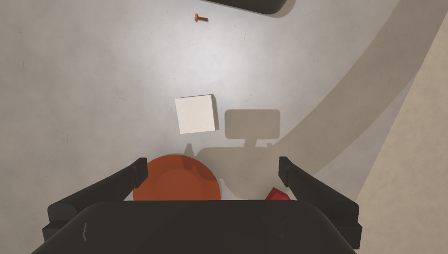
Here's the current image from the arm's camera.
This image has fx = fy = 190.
- Is the plate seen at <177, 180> within 5 cm of the gripper's line of approach? True or false?
- false
- For alignment with the cube seen at <196, 114>, is a rightward move of the end effector required? True or false?
- false
- Sideways adjustment for pixel <77, 78>?
- 22.0 cm to the left or so.
- How far sideways must you move the gripper to be aligned with the bolt?
- About 2.5 cm to the left, I think.
- teleop check: sideways distance from claw to pixel <47, 200>?
- I'd say 30.8 cm to the left.
- How far in front of the tool tip does pixel <77, 78> sit along the gripper's axis, ignoring sideways offset?
- Still 15.3 cm.
- Along the gripper's forward direction, how far do the fingertips have left to the cube seen at <196, 114>?
- It's 10.4 cm.
- Work out how much the end effector should move sideways and vertically to point at pixel <145, 16>.
- The move is 10.7 cm to the left and 17.0 cm up.
